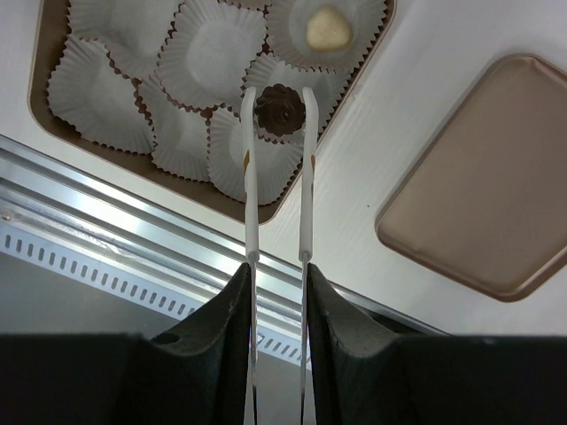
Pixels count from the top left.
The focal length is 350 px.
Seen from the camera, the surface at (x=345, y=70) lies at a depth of 0.231 m.
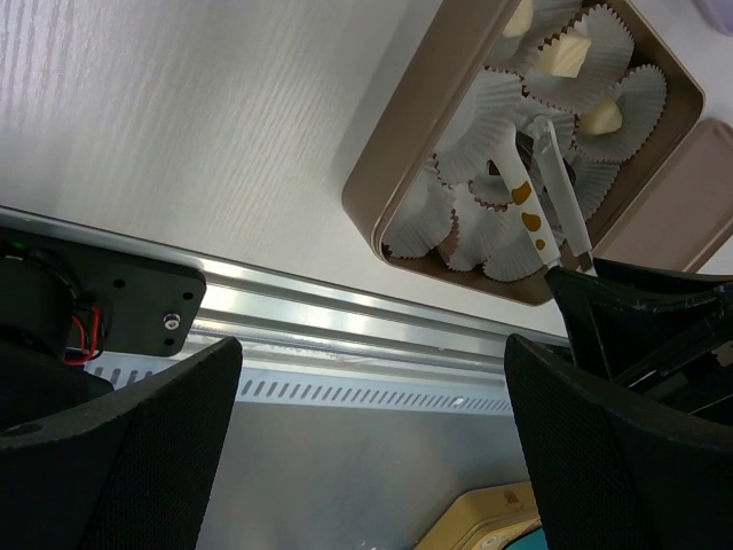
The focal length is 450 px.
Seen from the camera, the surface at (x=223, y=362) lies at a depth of 0.132 m.
